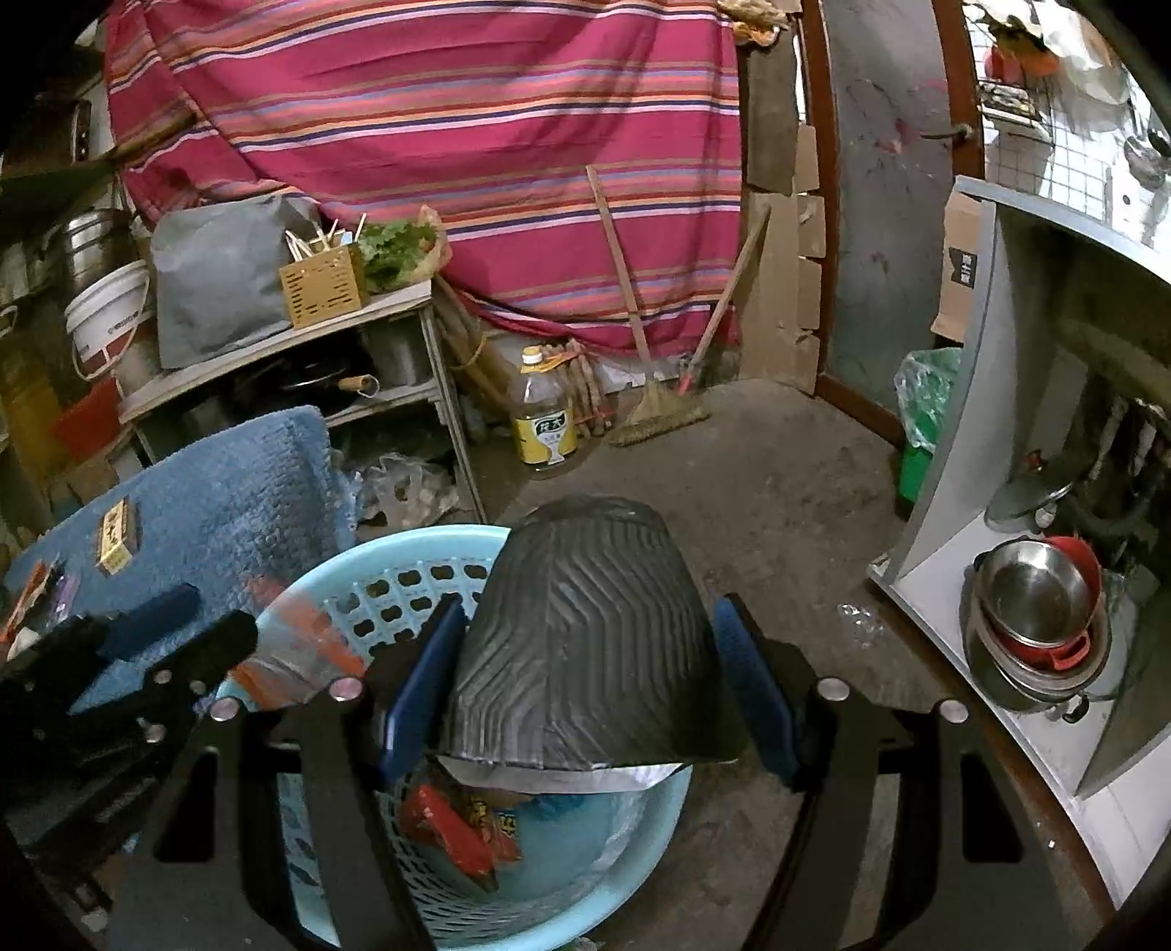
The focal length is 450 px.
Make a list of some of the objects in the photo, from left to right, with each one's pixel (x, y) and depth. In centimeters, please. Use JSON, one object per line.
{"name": "yellow small box", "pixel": [328, 284], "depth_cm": 66.5}
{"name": "red snack wrapper", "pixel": [426, 816], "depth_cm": 23.9}
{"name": "cooking oil bottle", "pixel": [544, 431], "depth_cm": 109.1}
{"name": "straw broom", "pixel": [659, 410], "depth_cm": 130.0}
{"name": "green trash bin", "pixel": [923, 381], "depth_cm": 61.8}

